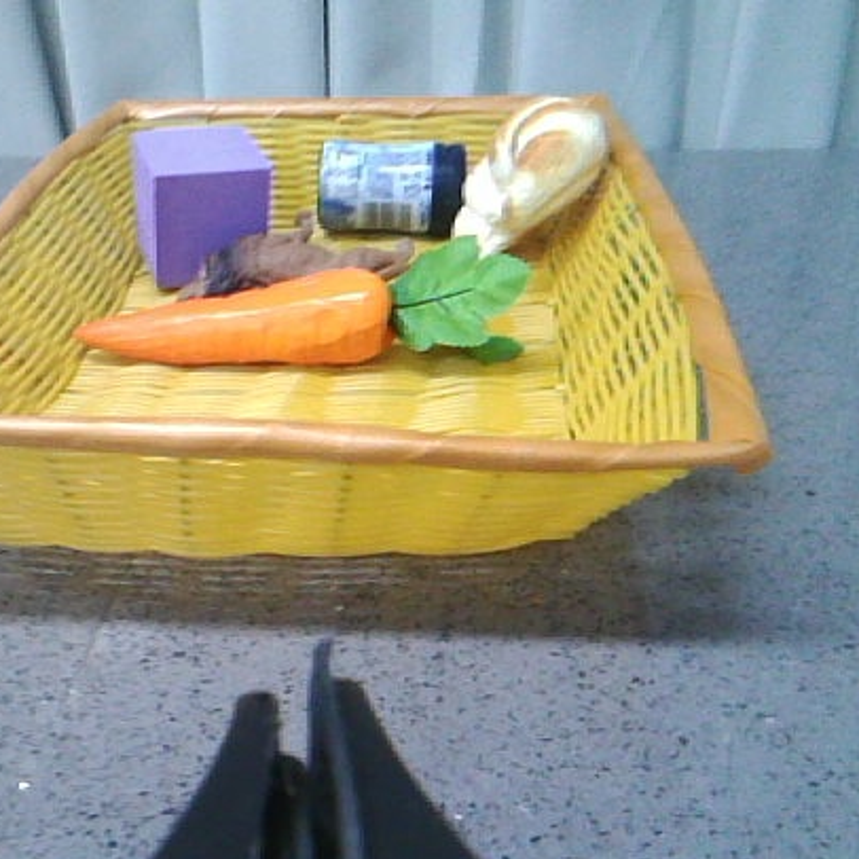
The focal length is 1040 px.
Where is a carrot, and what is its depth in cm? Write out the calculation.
Pixel: (324, 318)
Edge pixels: (79, 328), (387, 313)
Size in pixels = √((387 − 79)² + (328 − 313)²) = 308 px
Physical size ≈ 13.8 cm
Depth = focal length × physical size ÷ size in pixels = 1040 × 13.8 ÷ 308 = 46.6 cm
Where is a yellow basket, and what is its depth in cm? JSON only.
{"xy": [85, 474], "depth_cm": 29.5}
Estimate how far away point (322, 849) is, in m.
0.093
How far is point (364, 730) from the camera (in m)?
0.100
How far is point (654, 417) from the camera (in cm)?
32.2
